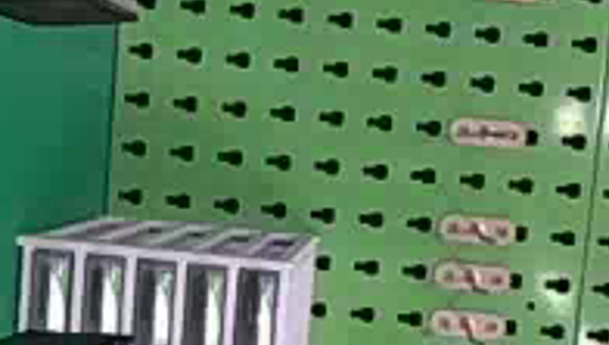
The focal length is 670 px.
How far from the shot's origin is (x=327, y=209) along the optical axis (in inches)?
27.33

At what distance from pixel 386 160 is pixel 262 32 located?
17.6cm

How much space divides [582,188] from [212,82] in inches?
15.13

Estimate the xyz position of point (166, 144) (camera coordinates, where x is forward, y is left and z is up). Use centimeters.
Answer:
(70.5, 13.4, 2.8)

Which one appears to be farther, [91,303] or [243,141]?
[243,141]

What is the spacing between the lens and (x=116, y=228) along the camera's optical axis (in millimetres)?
651

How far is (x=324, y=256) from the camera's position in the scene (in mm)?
704

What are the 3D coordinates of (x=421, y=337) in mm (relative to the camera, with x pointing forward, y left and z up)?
(674, -120, -168)

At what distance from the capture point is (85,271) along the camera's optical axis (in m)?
0.568

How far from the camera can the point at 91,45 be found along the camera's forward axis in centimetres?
66.2

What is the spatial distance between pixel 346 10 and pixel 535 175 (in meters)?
0.249

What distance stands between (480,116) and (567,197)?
119mm

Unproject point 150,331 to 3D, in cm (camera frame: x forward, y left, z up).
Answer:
(56.0, 11.9, -12.6)

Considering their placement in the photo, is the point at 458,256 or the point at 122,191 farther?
the point at 122,191

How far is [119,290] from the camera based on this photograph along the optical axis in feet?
1.857

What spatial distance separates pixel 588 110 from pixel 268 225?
34.1 cm

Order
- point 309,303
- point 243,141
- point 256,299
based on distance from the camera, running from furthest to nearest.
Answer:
point 243,141 → point 309,303 → point 256,299

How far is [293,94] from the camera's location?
680 mm

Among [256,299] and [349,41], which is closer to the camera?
[256,299]

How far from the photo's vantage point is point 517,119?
64.4cm

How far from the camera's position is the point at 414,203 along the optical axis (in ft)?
2.187

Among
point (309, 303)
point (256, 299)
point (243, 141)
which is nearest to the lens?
point (256, 299)

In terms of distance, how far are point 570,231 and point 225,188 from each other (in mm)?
350
